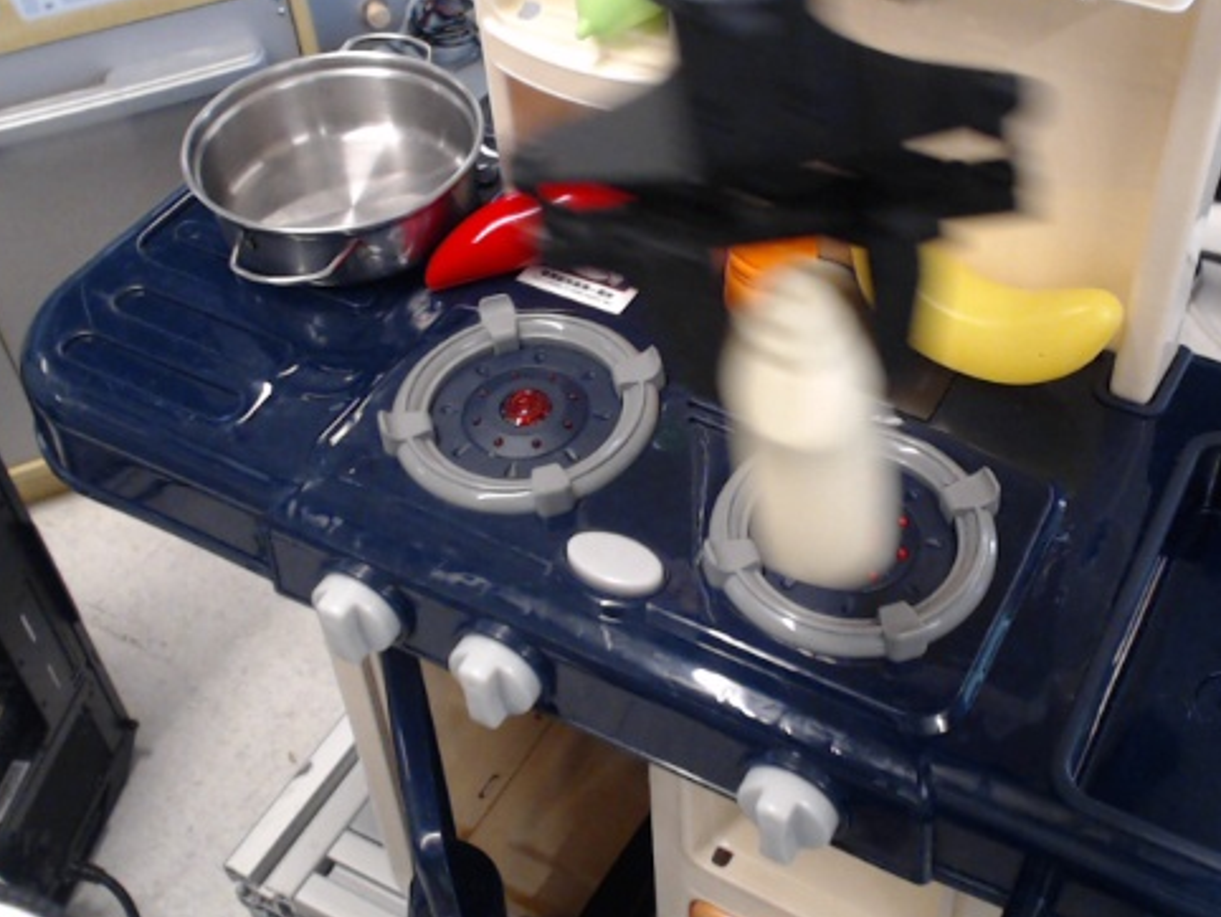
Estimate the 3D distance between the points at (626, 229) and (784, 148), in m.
0.036
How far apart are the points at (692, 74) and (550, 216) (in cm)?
5.1
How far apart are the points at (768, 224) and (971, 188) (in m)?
0.041
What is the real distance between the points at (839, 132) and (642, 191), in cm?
4.1
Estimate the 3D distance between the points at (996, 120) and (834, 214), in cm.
3.7
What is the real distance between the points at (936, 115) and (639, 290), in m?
0.069
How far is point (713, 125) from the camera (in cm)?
28.4
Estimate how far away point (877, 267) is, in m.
0.311
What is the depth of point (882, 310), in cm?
32.1
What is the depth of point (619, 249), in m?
0.302
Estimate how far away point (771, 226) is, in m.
0.313
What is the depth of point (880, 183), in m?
0.302
